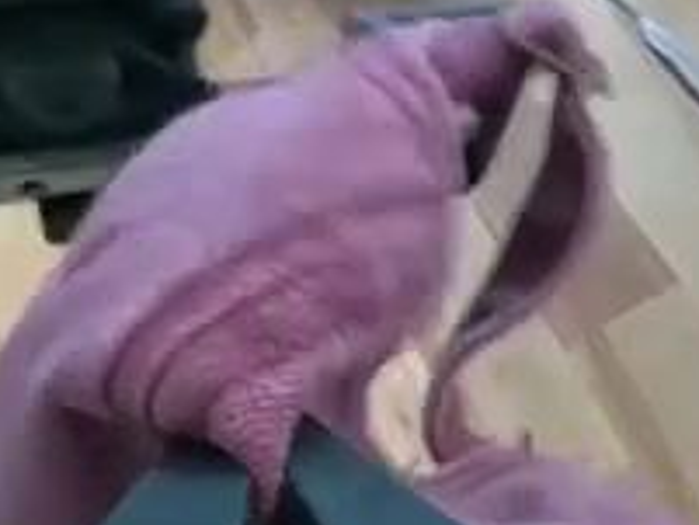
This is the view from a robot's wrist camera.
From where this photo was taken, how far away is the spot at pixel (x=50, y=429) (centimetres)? That's 10.3cm.
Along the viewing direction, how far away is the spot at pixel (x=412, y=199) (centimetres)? 11.3cm from the camera.
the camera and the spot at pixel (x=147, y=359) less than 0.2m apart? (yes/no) Yes.
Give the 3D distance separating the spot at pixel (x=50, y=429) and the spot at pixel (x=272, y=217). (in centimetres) Around 2.9cm, point to point.
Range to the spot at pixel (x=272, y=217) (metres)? That's 0.106m.
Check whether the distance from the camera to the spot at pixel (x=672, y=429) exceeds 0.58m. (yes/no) No.
